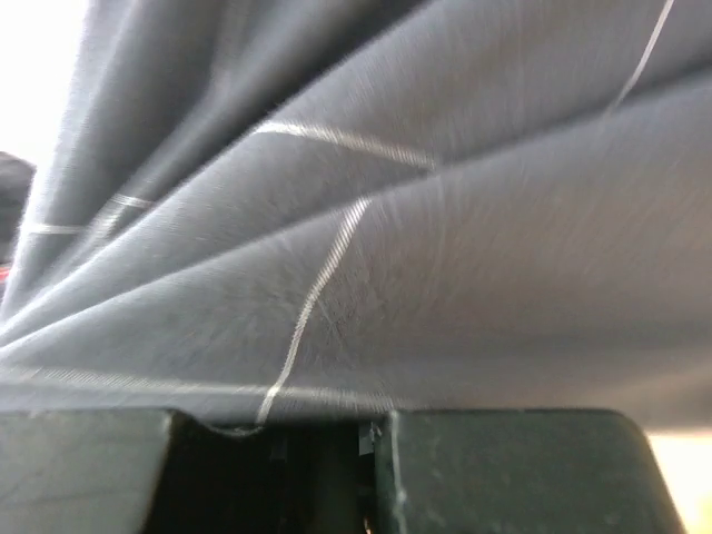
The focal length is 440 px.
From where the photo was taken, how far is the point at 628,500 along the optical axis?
0.030 m

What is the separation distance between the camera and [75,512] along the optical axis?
0.030 meters

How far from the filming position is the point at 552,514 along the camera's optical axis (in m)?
0.029

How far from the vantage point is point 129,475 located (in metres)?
0.031

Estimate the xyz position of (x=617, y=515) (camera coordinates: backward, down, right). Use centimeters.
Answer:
(-2.9, 1.7, 1.8)

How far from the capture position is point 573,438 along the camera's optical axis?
32mm

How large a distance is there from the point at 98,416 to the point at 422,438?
0.082 ft

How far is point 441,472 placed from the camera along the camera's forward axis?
3.1cm

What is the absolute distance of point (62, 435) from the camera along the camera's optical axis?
0.033 metres

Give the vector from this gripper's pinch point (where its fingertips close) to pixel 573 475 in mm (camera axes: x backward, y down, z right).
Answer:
(119, -5, 20)

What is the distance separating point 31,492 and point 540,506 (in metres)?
0.035

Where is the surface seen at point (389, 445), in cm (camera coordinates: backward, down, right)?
(-3.3, 1.3, 0.2)

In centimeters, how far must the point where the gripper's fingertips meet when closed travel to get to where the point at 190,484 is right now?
11.8

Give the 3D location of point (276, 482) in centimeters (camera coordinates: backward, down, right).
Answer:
(-5.5, 2.7, -1.0)

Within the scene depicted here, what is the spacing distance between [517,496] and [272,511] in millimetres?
36

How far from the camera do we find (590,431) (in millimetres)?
33

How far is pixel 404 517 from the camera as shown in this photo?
0.096 ft
